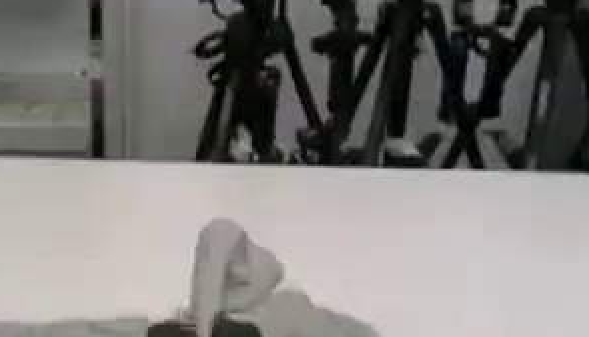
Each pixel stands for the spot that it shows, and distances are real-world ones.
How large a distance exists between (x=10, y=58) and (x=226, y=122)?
1.652 feet

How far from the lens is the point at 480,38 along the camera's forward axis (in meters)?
1.343

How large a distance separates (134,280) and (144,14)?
115.6 cm

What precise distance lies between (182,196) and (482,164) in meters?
0.871

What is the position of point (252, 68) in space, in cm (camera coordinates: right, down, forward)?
(-6.6, -14.8, 99.8)

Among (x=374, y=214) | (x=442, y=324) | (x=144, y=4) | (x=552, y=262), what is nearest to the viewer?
(x=442, y=324)

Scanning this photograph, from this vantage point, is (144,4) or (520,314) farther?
(144,4)

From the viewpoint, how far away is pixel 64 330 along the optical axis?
0.947 ft

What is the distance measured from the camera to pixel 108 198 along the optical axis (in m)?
0.502

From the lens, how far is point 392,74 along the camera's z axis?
3.785 feet

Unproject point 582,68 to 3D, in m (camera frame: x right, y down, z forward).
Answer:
(0.491, -0.172, 1.248)

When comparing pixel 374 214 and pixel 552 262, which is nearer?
pixel 552 262

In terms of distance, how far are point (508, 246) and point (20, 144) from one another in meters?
0.708

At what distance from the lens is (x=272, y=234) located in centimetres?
46.2

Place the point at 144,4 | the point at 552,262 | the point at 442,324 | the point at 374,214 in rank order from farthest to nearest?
the point at 144,4
the point at 374,214
the point at 552,262
the point at 442,324

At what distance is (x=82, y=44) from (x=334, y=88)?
506mm

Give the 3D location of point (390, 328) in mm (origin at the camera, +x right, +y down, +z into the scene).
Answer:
(49, 84, 356)

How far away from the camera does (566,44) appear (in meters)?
1.213

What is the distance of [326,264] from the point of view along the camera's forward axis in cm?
42.3

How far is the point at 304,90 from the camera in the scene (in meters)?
1.182

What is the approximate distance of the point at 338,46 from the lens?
109.7cm

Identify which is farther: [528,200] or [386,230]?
[528,200]

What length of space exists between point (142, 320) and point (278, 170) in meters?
0.295
